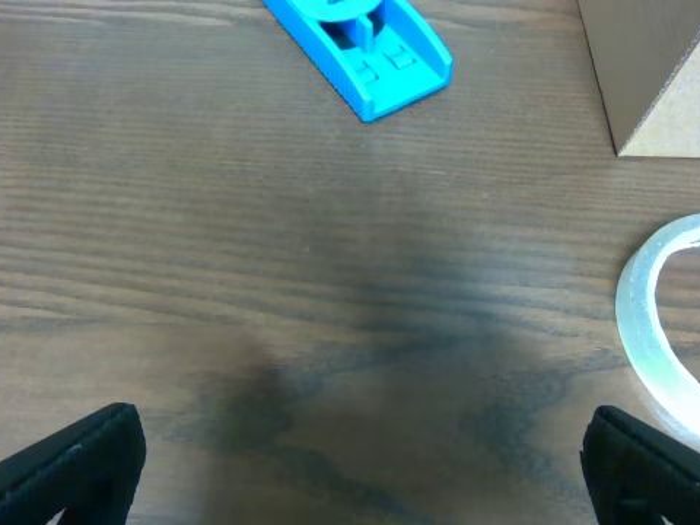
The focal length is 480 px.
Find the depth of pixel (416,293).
Roughly 19.0 cm
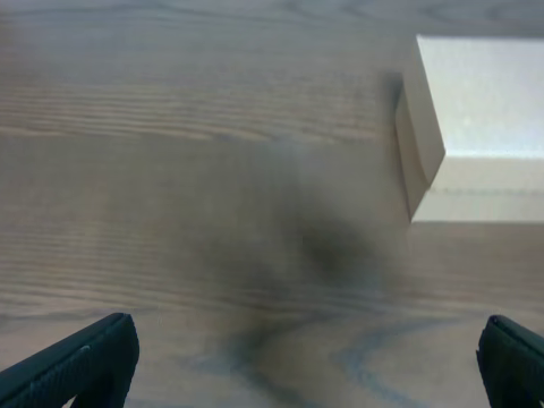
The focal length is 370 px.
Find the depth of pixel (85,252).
Roughly 33.5 cm
